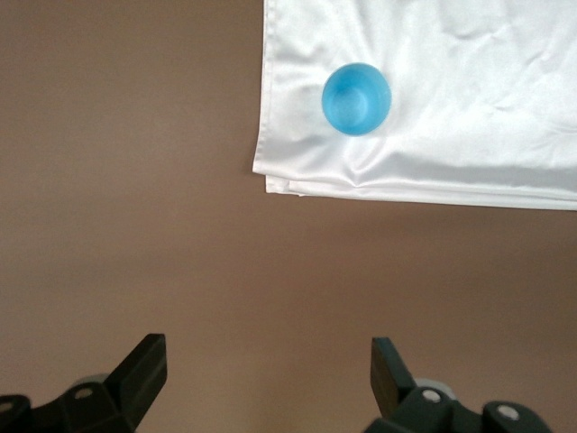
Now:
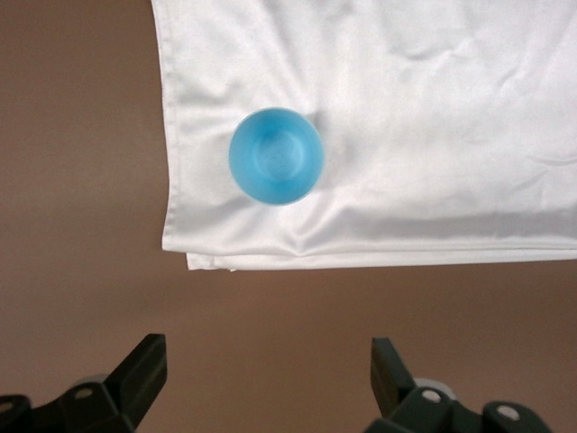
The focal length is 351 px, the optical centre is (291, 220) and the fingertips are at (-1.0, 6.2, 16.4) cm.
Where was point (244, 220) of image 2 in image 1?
[316, 154]
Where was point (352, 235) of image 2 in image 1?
[397, 174]
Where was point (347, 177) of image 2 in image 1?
[398, 128]
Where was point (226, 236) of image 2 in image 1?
[301, 165]
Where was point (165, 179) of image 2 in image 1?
[257, 118]
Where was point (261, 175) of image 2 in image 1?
[332, 120]
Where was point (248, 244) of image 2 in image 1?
[317, 173]
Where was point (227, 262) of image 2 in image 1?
[299, 187]
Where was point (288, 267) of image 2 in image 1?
[345, 196]
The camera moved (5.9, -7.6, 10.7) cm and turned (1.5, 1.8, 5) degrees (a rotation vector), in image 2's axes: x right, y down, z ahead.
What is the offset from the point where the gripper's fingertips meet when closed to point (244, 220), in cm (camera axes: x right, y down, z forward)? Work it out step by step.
Match in image 1: (316, 154)
Lens distortion: small
With the camera's turn undone = (316, 154) rotated by (-1.5, -1.8, -5) degrees = (299, 162)
Disparity in y = 162 − 220 = -58 px
Pixels from centre = 162 − 220 = -58 px
Depth = (focal length × move down − pixels from centre × move ahead) / disparity = (351 × (-7.6) − (-58) × 10.7) / (-58) = (-2667.6 − (-620.6)) / (-58) = -2047 / (-58) = 35.3 cm
Right of the camera = (x − centre x) × depth / focal length = (244 − 291) × 35.3 / 351 = -4.7 cm
Down from the camera = (y − centre y) × depth / focal length = (220 − 220) × 35.3 / 351 = 0.0 cm
Offset = (right, down, depth) − fingertips = (-4.7, 0.0, 35.3) − (-1.0, 6.2, 16.4) = (-3.7, -6.2, 18.9) cm
Would closing now pinch that exact spot? no
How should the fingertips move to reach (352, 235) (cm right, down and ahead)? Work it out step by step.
Match in image 1: (397, 174)
Lens distortion: small
With the camera's turn undone = (397, 174) rotated by (-1.5, -1.8, -5) degrees = (381, 175)
Disparity in y = 175 − 235 = -60 px
Pixels from centre = 175 − 220 = -45 px
Depth = (focal length × move down − pixels from centre × move ahead) / disparity = (351 × (-7.6) − (-45) × 10.7) / (-60) = (-2667.6 − (-481.5)) / (-60) = -2186.1 / (-60) = 36.4 cm
Right of the camera = (x − centre x) × depth / focal length = (352 − 291) × 36.4 / 351 = 6.3 cm
Down from the camera = (y − centre y) × depth / focal length = (235 − 220) × 36.4 / 351 = 1.6 cm
Offset = (right, down, depth) − fingertips = (6.3, 1.6, 36.4) − (-1.0, 6.2, 16.4) = (7.3, -4.6, 20.0) cm
Would closing now pinch that exact spot? no
